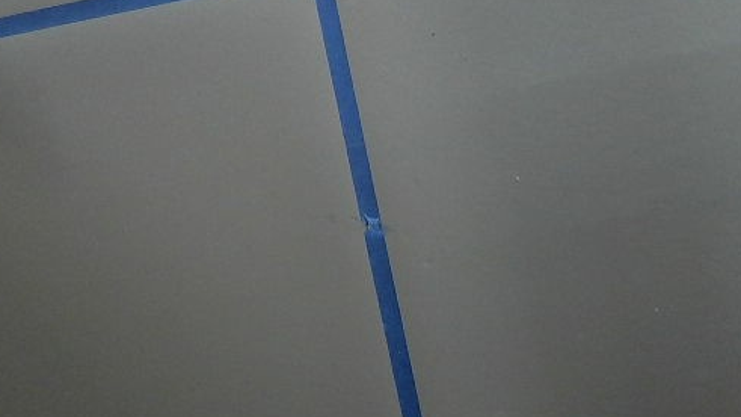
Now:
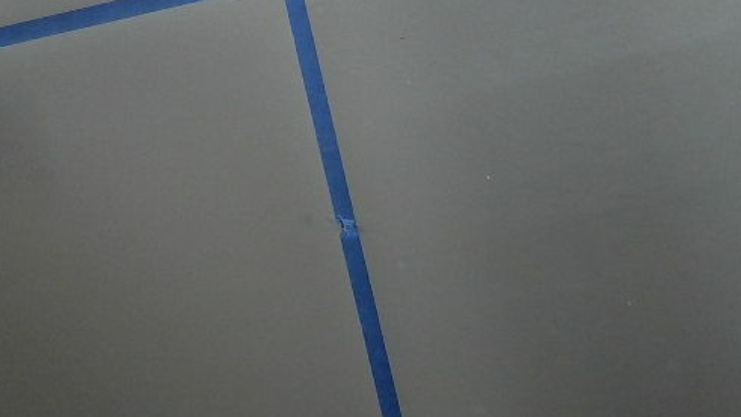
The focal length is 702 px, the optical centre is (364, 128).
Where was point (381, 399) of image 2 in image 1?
[401, 401]
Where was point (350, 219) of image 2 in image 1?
[375, 218]
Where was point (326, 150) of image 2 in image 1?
[353, 147]
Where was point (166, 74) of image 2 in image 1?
[191, 65]
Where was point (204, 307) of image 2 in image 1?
[224, 304]
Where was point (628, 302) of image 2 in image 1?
[656, 309]
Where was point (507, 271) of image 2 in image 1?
[534, 274]
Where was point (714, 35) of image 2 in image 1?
out of view
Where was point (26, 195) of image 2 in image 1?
[44, 186]
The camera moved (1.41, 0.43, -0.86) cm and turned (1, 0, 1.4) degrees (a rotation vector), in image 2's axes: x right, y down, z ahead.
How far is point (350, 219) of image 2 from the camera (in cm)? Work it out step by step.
Match in image 1: (375, 218)
Lens distortion: small
Corrected for the turn = (375, 218) rotated by (-1, 0, -1.4) degrees = (377, 230)
Parallax in x = 377 - 350 = 27 px
Pixels from centre = 377 - 364 = 13 px
Depth = (focal length × move right - pixels from centre × move ahead) / parallax = (702 × 1.41 - 13 × (-0.86)) / 27 = (989.82 - (-11.18)) / 27 = 1001 / 27 = 37.1 cm
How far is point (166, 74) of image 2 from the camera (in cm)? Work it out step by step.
Match in image 1: (191, 65)
Lens distortion: small
Corrected for the turn = (191, 65) rotated by (-1, 0, -1.4) degrees = (190, 82)
Parallax in x = 190 - 166 = 24 px
Pixels from centre = 190 - 364 = -174 px
Depth = (focal length × move right - pixels from centre × move ahead) / parallax = (702 × 1.41 - (-174) × (-0.86)) / 24 = (989.82 - 149.64) / 24 = 840.18 / 24 = 35.0 cm
